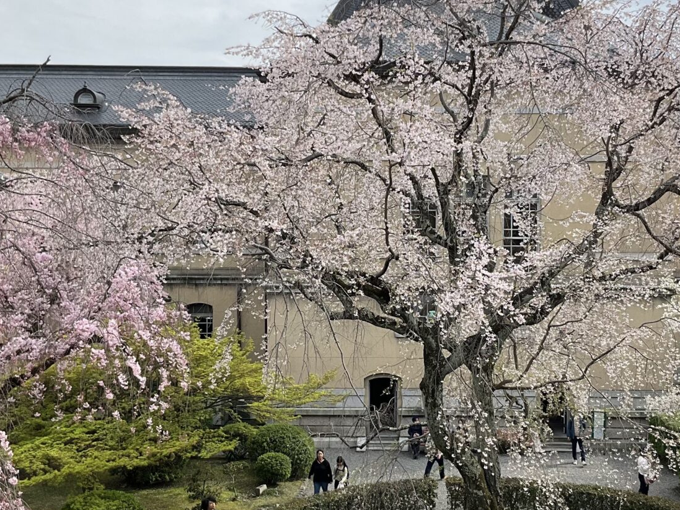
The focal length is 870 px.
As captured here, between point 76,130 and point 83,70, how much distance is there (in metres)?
24.5

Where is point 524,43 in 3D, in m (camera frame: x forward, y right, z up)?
(10.81, 2.30, 2.64)

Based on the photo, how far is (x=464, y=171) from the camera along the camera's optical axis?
13.3m

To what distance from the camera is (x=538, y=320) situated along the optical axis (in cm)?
1331

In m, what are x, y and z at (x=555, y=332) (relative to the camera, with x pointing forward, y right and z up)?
(15.92, 4.02, -1.44)

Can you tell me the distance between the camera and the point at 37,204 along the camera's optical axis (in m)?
9.04

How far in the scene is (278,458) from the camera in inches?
810

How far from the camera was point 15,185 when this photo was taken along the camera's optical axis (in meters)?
9.06

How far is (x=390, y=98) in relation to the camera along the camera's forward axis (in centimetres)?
1297

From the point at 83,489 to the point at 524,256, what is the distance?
11.0m

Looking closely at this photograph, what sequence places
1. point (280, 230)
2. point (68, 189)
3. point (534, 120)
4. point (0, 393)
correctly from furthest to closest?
point (534, 120)
point (0, 393)
point (280, 230)
point (68, 189)

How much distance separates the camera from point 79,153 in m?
8.24

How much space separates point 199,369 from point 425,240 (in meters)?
6.99

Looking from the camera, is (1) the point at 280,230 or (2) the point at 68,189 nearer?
(2) the point at 68,189

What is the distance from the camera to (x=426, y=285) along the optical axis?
502 inches

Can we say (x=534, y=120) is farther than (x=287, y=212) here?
Yes

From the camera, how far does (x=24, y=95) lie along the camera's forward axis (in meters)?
7.40

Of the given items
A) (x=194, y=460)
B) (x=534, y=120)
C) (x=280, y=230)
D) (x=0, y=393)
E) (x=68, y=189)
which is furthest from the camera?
(x=194, y=460)

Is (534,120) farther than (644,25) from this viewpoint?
Yes

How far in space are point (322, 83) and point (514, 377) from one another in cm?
573

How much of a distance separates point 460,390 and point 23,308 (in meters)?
7.26

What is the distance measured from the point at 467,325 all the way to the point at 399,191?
7.42ft

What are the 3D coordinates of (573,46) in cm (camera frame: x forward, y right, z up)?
(1261, 342, 305)
